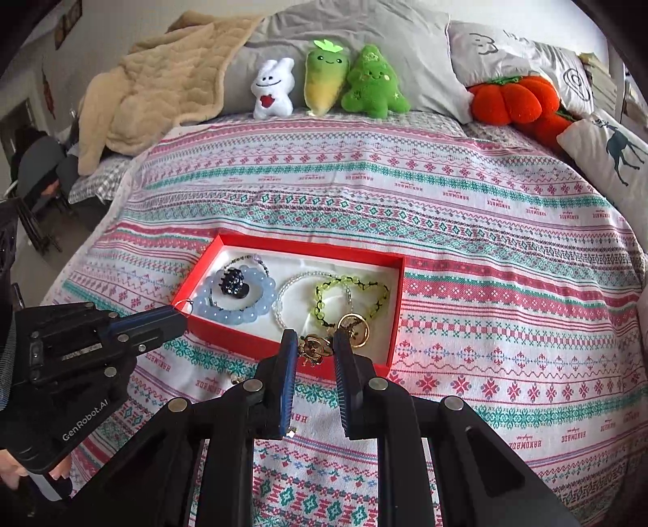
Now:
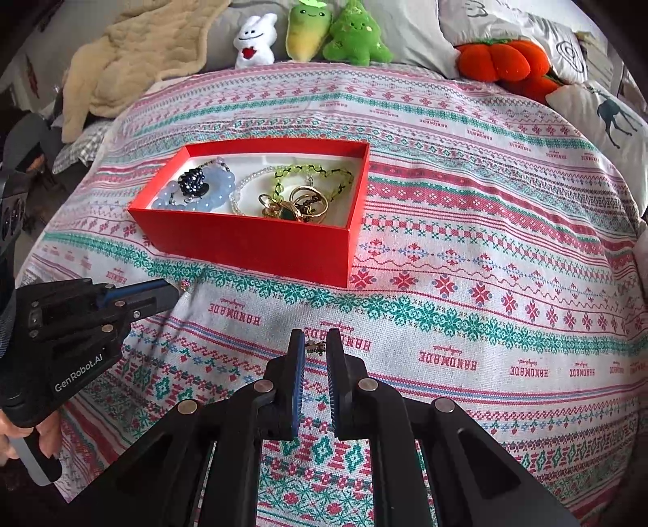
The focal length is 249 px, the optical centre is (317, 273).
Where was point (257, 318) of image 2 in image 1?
[304, 417]
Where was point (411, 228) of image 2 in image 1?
[436, 328]
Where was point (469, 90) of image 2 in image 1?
[488, 149]
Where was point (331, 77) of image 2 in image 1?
[355, 141]
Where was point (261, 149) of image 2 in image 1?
[299, 251]
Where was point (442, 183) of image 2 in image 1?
[465, 275]
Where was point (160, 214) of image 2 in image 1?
[208, 325]
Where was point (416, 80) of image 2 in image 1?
[437, 142]
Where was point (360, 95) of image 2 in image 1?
[384, 165]
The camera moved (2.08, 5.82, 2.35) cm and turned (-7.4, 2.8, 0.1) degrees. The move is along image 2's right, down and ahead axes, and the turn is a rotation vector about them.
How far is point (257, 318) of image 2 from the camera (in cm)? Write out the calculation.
Same point in image 1: (304, 417)
Lens distortion: too large to triangulate
Depth by eye ≈ 15.6 cm
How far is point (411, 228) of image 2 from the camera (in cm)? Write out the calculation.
Same point in image 1: (436, 328)
Lens distortion: too large to triangulate
Depth by eye ≈ 18.6 cm
